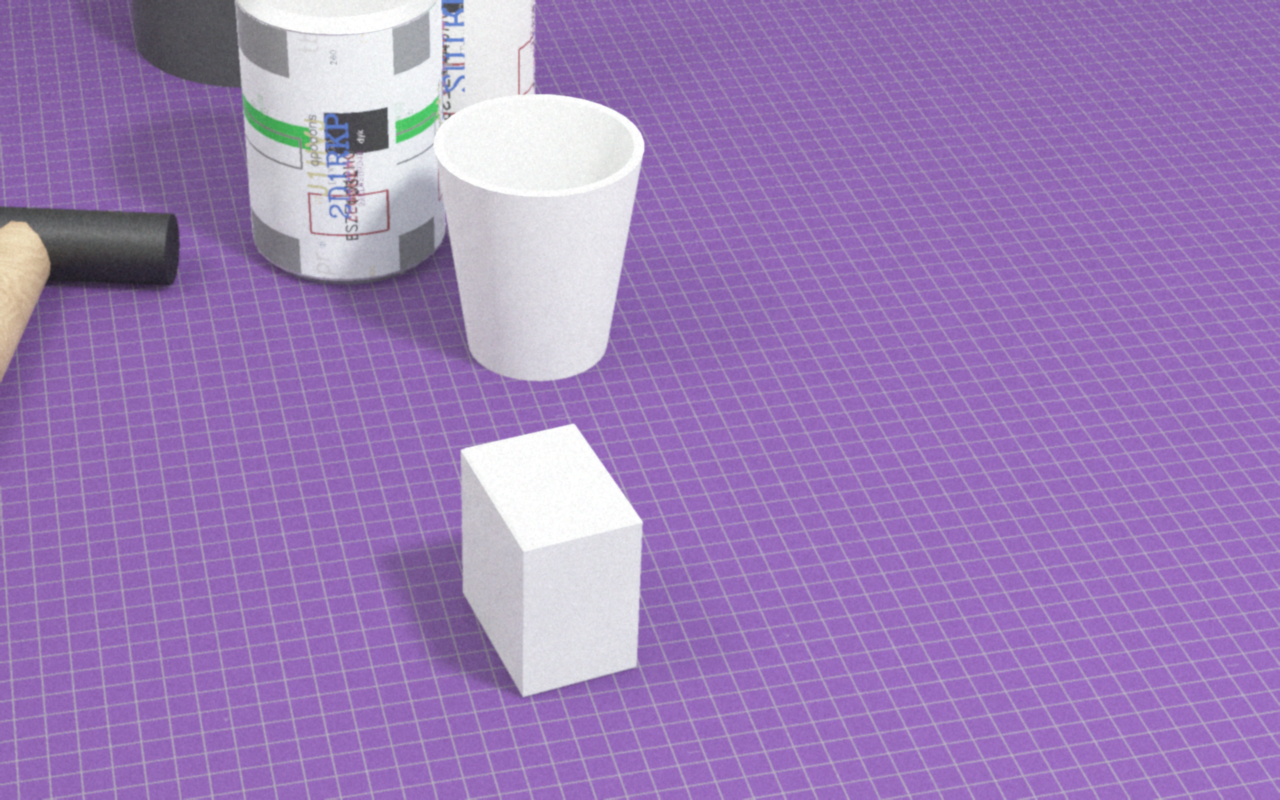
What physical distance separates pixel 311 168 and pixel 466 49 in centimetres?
11.0

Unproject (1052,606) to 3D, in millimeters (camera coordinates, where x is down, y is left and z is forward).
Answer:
(65, -130, 734)

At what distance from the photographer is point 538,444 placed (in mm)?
699

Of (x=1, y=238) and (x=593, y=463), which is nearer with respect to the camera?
(x=593, y=463)

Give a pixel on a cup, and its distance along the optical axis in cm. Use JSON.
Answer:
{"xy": [538, 240], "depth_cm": 78.4}

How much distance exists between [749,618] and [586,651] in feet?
0.199

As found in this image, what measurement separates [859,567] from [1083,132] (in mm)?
322

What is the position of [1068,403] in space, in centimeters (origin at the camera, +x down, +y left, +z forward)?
(0.1, -15.2, 82.6)

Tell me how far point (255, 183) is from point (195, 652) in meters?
0.227

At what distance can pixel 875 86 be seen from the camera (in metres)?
1.023

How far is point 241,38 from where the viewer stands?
32.95 inches

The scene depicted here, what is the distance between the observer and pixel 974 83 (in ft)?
3.373

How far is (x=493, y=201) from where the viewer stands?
30.58 inches

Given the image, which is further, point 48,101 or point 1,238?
point 48,101

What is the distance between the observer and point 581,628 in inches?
26.94

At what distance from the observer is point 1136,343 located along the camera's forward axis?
2.821 feet

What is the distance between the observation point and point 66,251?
854mm

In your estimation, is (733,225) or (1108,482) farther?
(733,225)
